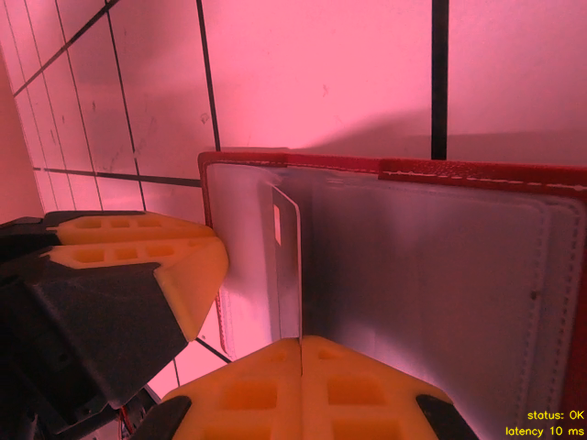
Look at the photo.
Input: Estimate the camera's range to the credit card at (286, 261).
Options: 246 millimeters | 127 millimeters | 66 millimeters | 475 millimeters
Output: 127 millimeters
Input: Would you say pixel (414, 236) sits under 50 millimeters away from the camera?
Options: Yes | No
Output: No
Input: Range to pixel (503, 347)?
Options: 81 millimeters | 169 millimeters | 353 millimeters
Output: 81 millimeters
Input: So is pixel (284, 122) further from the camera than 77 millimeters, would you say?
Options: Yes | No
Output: Yes
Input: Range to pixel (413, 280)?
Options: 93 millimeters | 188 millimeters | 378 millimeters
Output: 93 millimeters
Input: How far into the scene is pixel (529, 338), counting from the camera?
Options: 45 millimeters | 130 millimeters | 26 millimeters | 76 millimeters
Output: 76 millimeters
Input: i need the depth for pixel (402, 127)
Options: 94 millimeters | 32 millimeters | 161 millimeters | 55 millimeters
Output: 94 millimeters
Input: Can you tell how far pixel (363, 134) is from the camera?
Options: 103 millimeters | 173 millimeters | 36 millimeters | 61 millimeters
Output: 103 millimeters
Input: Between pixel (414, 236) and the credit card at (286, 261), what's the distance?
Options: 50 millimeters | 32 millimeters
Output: 50 millimeters
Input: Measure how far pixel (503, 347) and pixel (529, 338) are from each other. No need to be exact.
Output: 6 millimeters
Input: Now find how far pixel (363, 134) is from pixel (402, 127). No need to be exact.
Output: 12 millimeters
